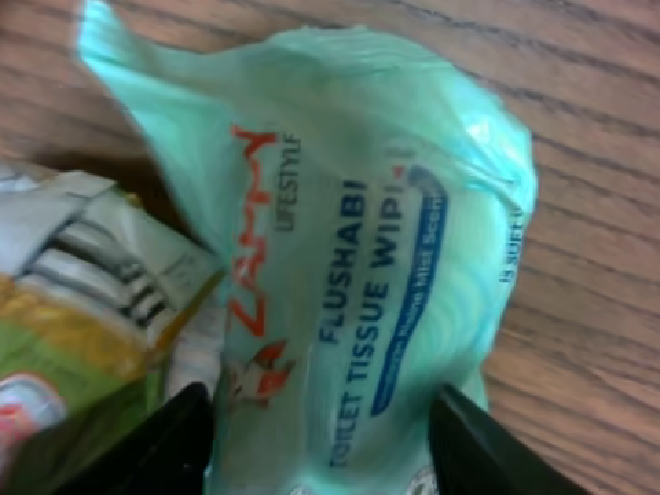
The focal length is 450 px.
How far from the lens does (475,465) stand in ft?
0.226

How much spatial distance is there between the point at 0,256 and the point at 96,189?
21 mm

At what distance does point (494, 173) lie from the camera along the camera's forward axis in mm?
78

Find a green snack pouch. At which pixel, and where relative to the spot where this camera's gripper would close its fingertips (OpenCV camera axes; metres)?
(7, 316), offset (-0.043, -0.025, -0.034)

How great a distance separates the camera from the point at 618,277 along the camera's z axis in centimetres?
11.1

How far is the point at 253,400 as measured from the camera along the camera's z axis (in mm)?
76

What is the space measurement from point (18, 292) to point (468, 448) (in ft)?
0.236

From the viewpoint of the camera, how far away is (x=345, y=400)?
0.077 metres

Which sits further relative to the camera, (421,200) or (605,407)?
(605,407)

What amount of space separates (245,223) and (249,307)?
0.044ft

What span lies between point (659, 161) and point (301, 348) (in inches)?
3.73

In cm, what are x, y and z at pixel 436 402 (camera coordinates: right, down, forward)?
(2.1, 3.0, 8.7)

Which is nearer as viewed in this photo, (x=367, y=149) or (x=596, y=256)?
(x=367, y=149)

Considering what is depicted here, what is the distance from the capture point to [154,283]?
7.6cm

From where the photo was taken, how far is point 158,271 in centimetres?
7.7

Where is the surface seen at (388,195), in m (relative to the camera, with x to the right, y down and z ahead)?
(0.009, -0.008, 0.069)

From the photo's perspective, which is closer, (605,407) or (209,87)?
(209,87)

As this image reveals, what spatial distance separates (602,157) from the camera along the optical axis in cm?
10.4
